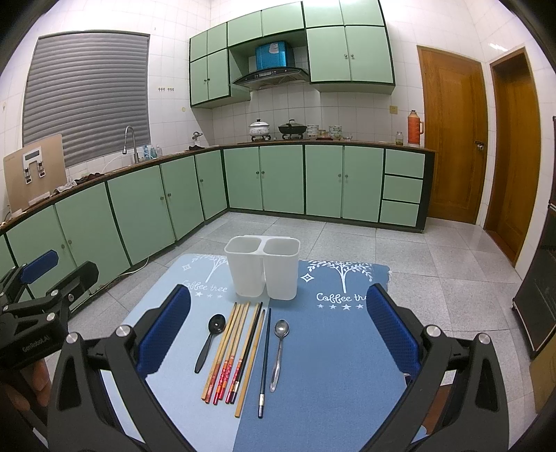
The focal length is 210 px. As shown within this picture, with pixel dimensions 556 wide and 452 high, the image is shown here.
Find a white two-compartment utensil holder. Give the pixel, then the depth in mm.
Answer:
[263, 269], 444 mm

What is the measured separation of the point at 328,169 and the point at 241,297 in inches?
64.96

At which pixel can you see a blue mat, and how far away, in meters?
(334, 365), 0.296 meters

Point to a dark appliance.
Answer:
[539, 296]

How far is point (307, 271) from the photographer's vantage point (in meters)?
0.547

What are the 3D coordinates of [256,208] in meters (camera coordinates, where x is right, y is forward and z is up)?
(-0.254, 2.367, 0.214)

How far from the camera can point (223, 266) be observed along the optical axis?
22.92 inches

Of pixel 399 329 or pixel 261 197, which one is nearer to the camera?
pixel 399 329

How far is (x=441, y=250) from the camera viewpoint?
1.432m

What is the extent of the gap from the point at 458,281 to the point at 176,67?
3.546m

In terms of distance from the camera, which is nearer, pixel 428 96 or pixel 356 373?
pixel 356 373

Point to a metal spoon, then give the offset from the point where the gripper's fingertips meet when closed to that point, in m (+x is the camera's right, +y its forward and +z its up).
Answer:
(279,351), offset (-0.001, 0.202, -0.182)

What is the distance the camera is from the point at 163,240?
1635 mm

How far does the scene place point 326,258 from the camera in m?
1.507

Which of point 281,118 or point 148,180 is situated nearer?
point 148,180

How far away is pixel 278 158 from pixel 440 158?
1.818m

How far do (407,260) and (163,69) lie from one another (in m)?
3.136

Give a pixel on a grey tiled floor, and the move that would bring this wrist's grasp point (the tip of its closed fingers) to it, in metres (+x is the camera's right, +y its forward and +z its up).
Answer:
(400, 250), offset (0.968, 1.376, -0.150)

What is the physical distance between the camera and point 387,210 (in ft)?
5.851

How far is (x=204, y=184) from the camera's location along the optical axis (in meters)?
2.065

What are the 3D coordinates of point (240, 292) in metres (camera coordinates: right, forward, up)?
(-0.089, 0.472, -0.151)

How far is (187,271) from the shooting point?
56.3 centimetres

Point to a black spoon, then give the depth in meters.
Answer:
[209, 341], 0.346 meters
